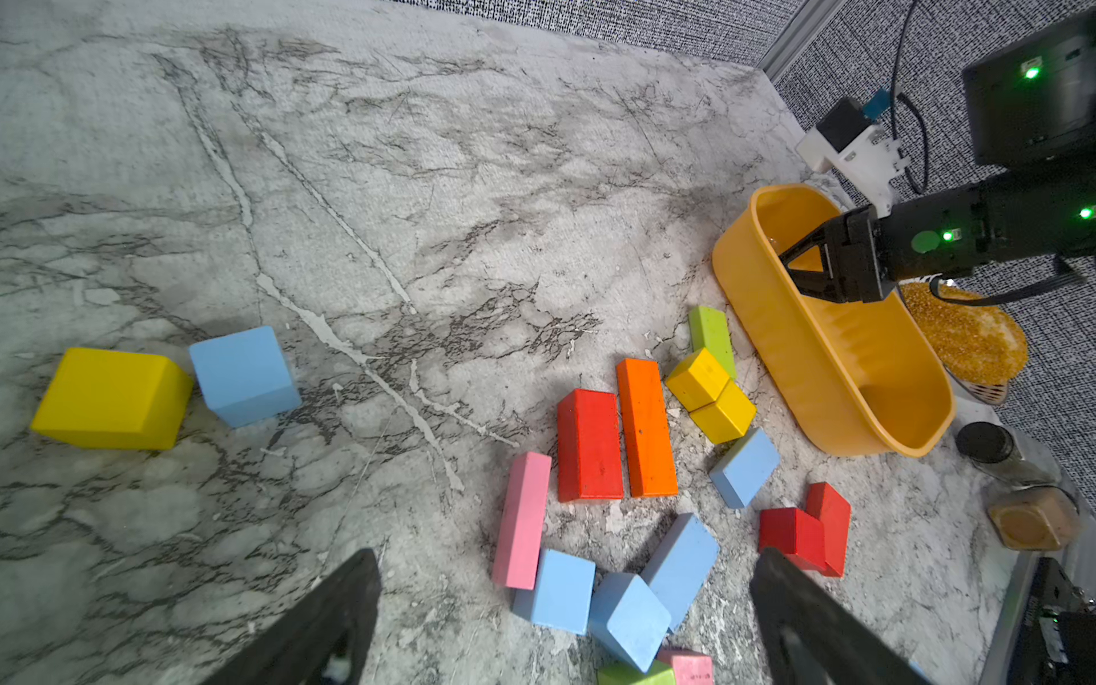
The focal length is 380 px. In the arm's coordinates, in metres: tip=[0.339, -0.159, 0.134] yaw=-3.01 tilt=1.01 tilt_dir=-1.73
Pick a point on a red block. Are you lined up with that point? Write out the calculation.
Red block: at (591, 474)
Spot straight below the gripper: (461, 561)
Gap right in the picture ≈ 0.061 m
Gap up in the picture ≈ 0.039 m
Picture right, in the arm's axes = (cos(yaw), sin(yaw)) = (cos(-3.01), sin(-3.01)) = (-0.991, -0.131)
Picture up, in the arm's axes = (-sin(yaw), cos(yaw)) = (0.131, -0.991)
Move = gap right × picture right + gap up × picture up = 0.061 × (-0.991, -0.131) + 0.039 × (0.131, -0.991) = (-0.055, -0.047) m
Goal = tip + move = (0.339, -0.159) + (-0.055, -0.047) = (0.284, -0.206) m
Length of the move = √((-0.055)² + (-0.047)²) = 0.072 m
Lined up (within 0.02 m)? 0.072 ≥ 0.02, so no
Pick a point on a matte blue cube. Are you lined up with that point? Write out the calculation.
Matte blue cube: at (249, 391)
Spot straight below the gripper: (461, 561)
Gap right in the picture ≈ -0.101 m
Gap up in the picture ≈ 0.060 m
Picture right, in the arm's axes = (cos(yaw), sin(yaw)) = (cos(-3.01), sin(-3.01)) = (-0.991, -0.131)
Picture up, in the arm's axes = (-sin(yaw), cos(yaw)) = (0.131, -0.991)
Move = gap right × picture right + gap up × picture up = -0.101 × (-0.991, -0.131) + 0.060 × (0.131, -0.991) = (0.108, -0.046) m
Goal = tip + move = (0.339, -0.159) + (0.108, -0.046) = (0.447, -0.205) m
Length of the move = √(0.108² + (-0.046)²) = 0.117 m
Lined up (within 0.02 m)? 0.117 ≥ 0.02, so no
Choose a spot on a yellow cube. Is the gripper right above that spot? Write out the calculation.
Yellow cube: at (116, 398)
Spot straight below the gripper: (461, 561)
Gap right in the picture ≈ -0.140 m
Gap up in the picture ≈ 0.051 m
Picture right, in the arm's axes = (cos(yaw), sin(yaw)) = (cos(-3.01), sin(-3.01)) = (-0.991, -0.131)
Picture up, in the arm's axes = (-sin(yaw), cos(yaw)) = (0.131, -0.991)
Move = gap right × picture right + gap up × picture up = -0.140 × (-0.991, -0.131) + 0.051 × (0.131, -0.991) = (0.145, -0.032) m
Goal = tip + move = (0.339, -0.159) + (0.145, -0.032) = (0.484, -0.191) m
Length of the move = √(0.145² + (-0.032)²) = 0.148 m
Lined up (within 0.02 m)? 0.148 ≥ 0.02, so no
